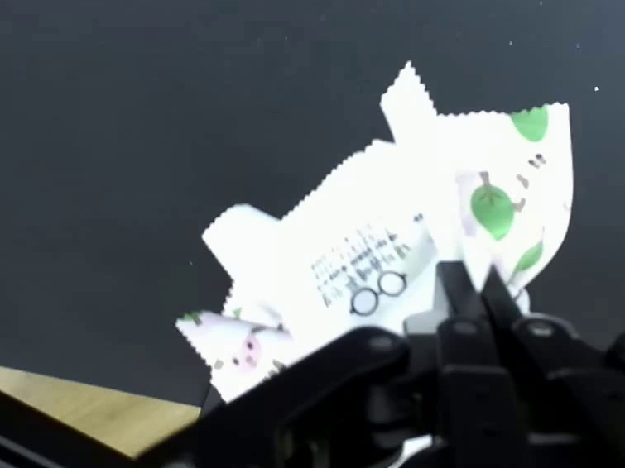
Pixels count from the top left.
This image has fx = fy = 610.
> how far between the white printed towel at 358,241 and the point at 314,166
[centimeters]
approx 25.4 centimetres
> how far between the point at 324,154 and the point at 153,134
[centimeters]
approx 12.3 centimetres
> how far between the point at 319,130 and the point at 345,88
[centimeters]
approx 3.5 centimetres
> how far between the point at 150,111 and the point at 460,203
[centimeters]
approx 31.8 centimetres
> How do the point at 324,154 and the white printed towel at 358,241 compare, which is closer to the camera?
Closer: the white printed towel at 358,241
